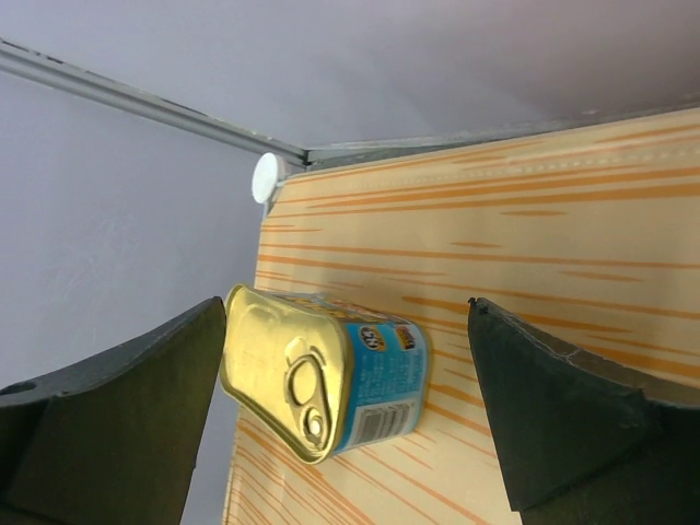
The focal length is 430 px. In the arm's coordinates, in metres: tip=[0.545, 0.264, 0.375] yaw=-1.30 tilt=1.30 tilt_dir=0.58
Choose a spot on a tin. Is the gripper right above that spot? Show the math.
Tin: at (329, 371)
Where the gripper would land: (417, 322)
Error right in the picture ≈ -0.010 m
Error up in the picture ≈ -0.019 m
Picture right, in the arm's axes = (cos(yaw), sin(yaw)) = (cos(-1.30), sin(-1.30)) = (0.267, -0.964)
Picture up, in the arm's axes = (-sin(yaw), cos(yaw)) = (0.964, 0.267)
Move = error right * picture right + error up * picture up = -0.010 * (0.267, -0.964) + (-0.019) * (0.964, 0.267) = (-0.021, 0.005) m
Target = tip + move = (0.545, 0.264) + (-0.021, 0.005) = (0.524, 0.269) m
Distance to move = sqrt((-0.021)^2 + 0.005^2) = 0.022 m
Lined up (within 0.02 m)? 0.022 >= 0.02, so no
